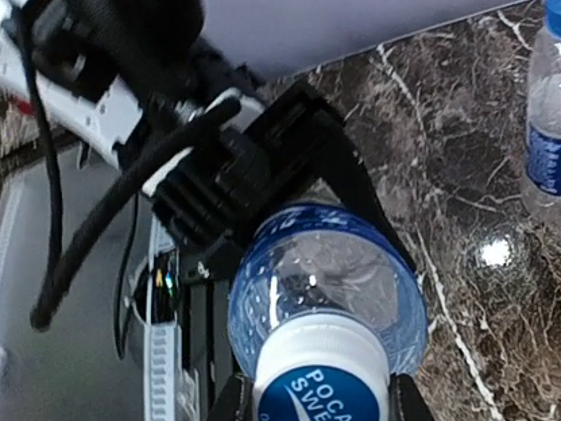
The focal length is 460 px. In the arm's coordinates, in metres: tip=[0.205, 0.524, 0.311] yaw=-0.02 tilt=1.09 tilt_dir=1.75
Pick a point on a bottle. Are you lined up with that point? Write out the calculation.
Bottle: at (327, 316)
Spot straight below the gripper: (320, 396)
Error right in the image ~ 0.005 m
Error up in the image ~ 0.017 m
Image right, in the arm's axes = (cos(yaw), sin(yaw)) = (cos(-0.02), sin(-0.02)) = (1.000, -0.020)
Image up, in the arm's axes = (-sin(yaw), cos(yaw)) = (0.020, 1.000)
Move = error right * image right + error up * image up = 0.005 * (1.000, -0.020) + 0.017 * (0.020, 1.000) = (0.005, 0.017) m
Goal = tip + move = (0.205, 0.524) + (0.005, 0.017) = (0.210, 0.541) m
Length of the move = sqrt(0.005**2 + 0.017**2) = 0.018 m
Lined up (within 0.02 m)? 0.018 < 0.02, so yes
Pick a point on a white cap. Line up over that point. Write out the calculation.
White cap: at (321, 383)
Spot straight below the gripper: (320, 396)
Error right in the image ~ 0.006 m
Error up in the image ~ 0.001 m
Image right, in the arm's axes = (cos(yaw), sin(yaw)) = (cos(-0.02), sin(-0.02)) = (1.000, -0.020)
Image up, in the arm's axes = (-sin(yaw), cos(yaw)) = (0.020, 1.000)
Move = error right * image right + error up * image up = 0.006 * (1.000, -0.020) + 0.001 * (0.020, 1.000) = (0.006, 0.001) m
Goal = tip + move = (0.205, 0.524) + (0.006, 0.001) = (0.211, 0.525) m
Length of the move = sqrt(0.006**2 + 0.001**2) = 0.006 m
Already lined up (within 0.02 m)? 0.006 < 0.02, so yes
